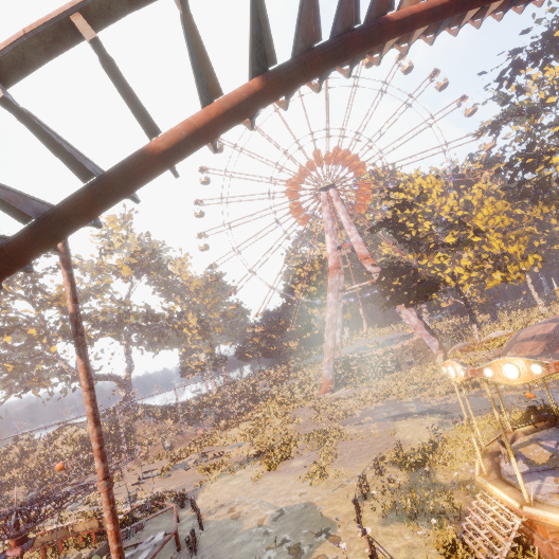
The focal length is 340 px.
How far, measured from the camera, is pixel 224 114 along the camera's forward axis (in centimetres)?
426

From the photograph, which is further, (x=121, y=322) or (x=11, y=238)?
(x=121, y=322)

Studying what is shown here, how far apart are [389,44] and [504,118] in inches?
1424

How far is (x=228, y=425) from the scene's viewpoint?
38339mm

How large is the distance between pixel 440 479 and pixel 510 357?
8.83 m

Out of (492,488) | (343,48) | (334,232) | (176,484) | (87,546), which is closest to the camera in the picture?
(343,48)

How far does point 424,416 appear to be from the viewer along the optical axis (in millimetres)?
23349

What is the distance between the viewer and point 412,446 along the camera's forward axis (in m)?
17.1

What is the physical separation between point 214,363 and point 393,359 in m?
44.6

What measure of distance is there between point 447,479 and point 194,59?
53.2 feet

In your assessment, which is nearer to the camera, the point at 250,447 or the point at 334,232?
the point at 250,447

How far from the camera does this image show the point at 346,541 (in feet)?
36.4

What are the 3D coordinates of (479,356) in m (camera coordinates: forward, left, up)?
(11.40, -6.93, -2.68)

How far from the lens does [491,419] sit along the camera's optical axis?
16.4 meters

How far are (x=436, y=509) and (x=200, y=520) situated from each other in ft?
33.6

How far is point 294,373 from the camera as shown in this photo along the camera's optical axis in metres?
65.4

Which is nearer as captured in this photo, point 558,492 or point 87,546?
point 558,492

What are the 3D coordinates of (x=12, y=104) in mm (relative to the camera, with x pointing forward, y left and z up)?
(3307, 2474, 1614)

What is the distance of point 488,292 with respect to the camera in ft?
202

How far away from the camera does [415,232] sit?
33.2 meters

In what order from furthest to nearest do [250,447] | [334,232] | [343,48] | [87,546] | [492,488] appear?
[334,232]
[250,447]
[87,546]
[492,488]
[343,48]

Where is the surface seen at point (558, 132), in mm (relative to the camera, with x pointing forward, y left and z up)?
(28232, -23345, 12156)

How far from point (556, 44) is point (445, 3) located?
3563 centimetres
